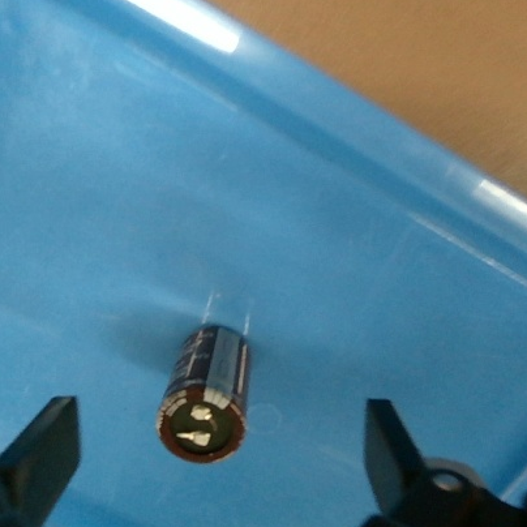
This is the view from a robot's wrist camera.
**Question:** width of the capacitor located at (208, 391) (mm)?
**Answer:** 28 mm

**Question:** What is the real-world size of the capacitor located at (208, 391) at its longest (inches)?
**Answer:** 2.1 in

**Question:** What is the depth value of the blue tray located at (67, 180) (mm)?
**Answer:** 194 mm

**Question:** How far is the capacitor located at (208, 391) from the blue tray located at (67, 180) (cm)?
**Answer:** 9.6 cm

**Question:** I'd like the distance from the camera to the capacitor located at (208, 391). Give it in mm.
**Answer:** 167 mm

